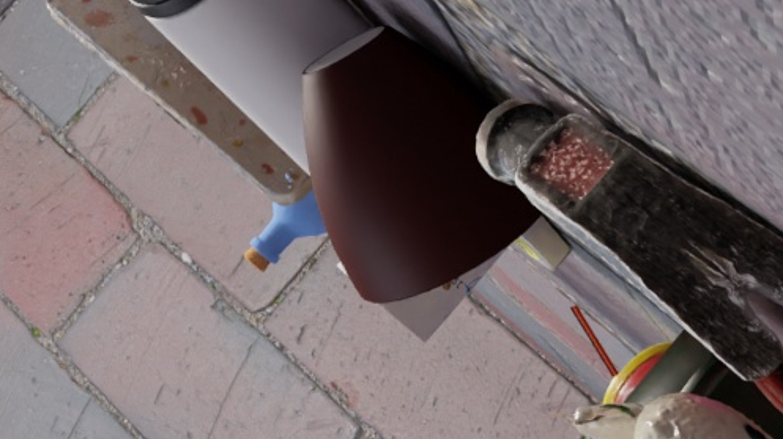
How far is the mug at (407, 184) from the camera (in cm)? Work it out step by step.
Endpoints: (351, 40), (458, 280)
Physical size ~ 10.5 cm
Size in the image = sqrt((458 - 351)**2 + (280 - 40)**2) = 263 px
Focal length ~ 1450 px
Depth = focal length * physical size / size in the image = 1450 * 10.5 / 263 = 57.9 cm
